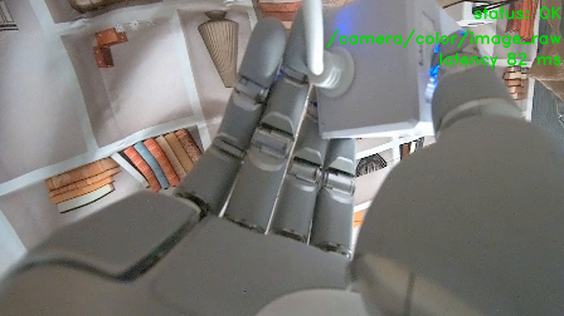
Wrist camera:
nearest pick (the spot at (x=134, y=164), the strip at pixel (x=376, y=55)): strip at pixel (x=376, y=55)
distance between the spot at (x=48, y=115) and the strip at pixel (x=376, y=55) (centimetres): 60.2
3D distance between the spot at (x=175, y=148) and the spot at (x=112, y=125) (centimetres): 11.0
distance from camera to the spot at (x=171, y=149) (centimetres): 59.9
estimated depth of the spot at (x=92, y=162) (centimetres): 55.0
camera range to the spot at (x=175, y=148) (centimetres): 59.9
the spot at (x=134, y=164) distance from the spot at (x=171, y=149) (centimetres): 7.5
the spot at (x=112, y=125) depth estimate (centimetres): 54.8
